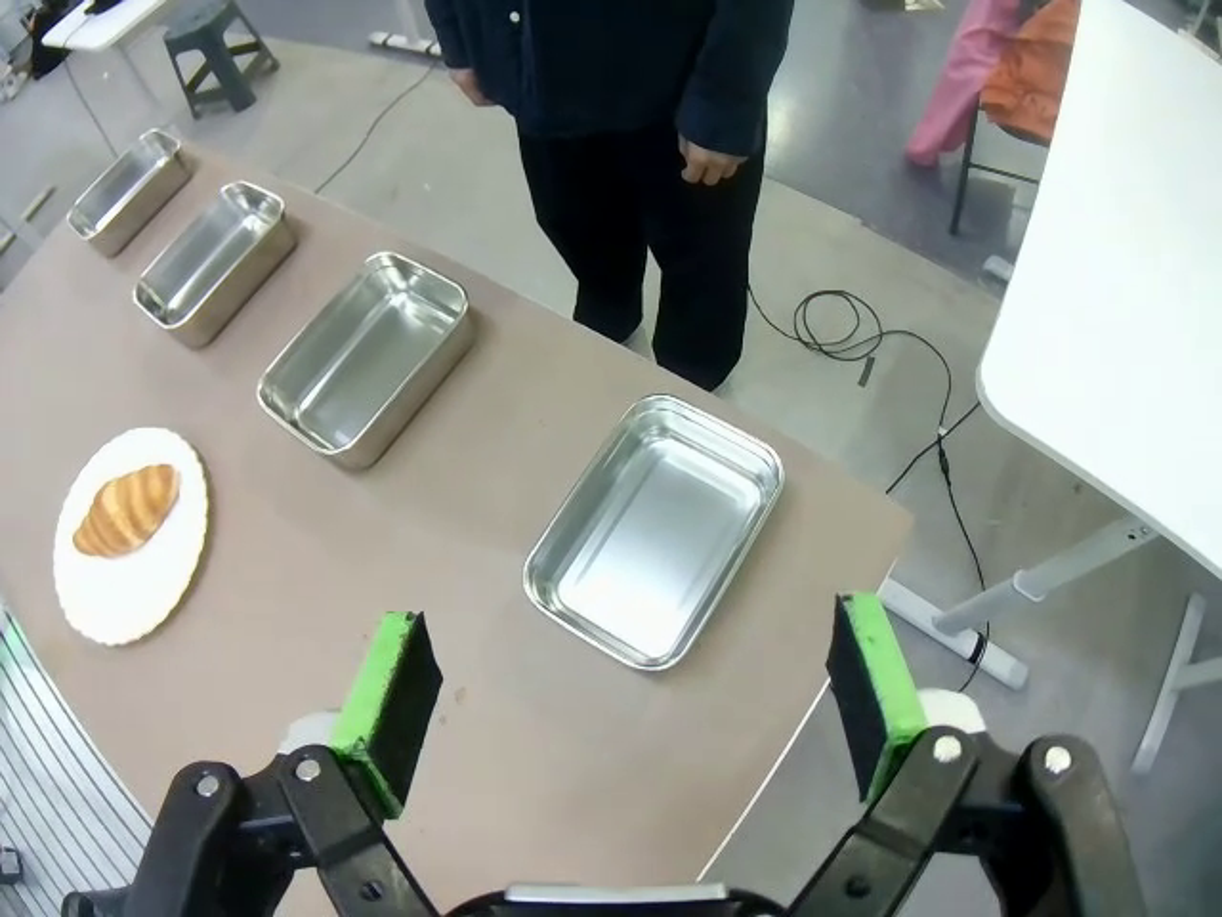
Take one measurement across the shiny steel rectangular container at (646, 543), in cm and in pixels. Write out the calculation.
Actual size ≈ 18.9 cm
Opposite edges: (586, 638), (724, 423)
Size in pixels = √((724 - 586)² + (638 - 423)²) = 255 px
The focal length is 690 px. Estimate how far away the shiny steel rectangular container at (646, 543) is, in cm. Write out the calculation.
Distance = focal length · actual size / size in pixels = 690 · 18.9 / 255 = 51.1 cm
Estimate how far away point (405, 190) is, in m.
1.939
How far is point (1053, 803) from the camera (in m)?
0.073
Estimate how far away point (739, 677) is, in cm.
48.3
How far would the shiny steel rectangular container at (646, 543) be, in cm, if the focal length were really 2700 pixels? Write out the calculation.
Distance = focal length · actual size / size in pixels = 2700 · 18.9 / 255 = 200.1 cm
